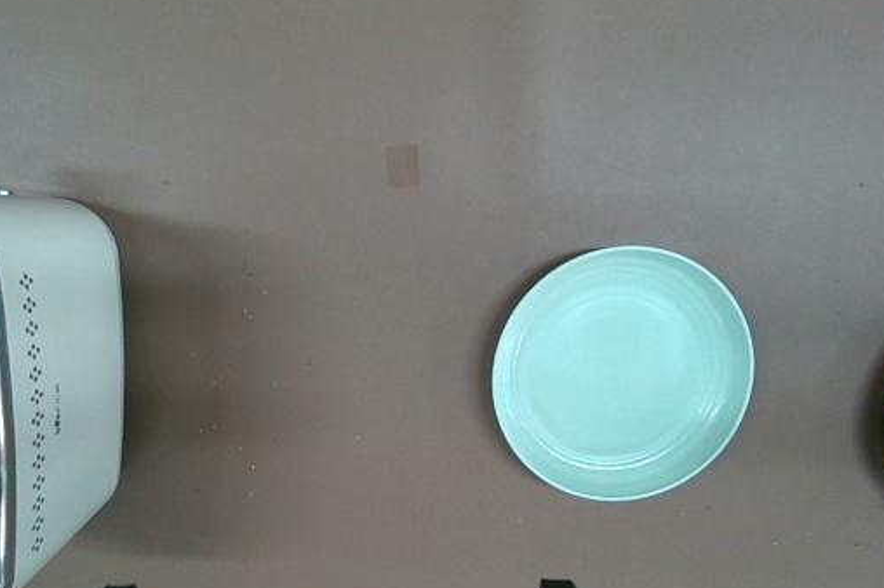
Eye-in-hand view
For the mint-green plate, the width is 19.9 cm.
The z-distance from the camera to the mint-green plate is 52.4 cm.
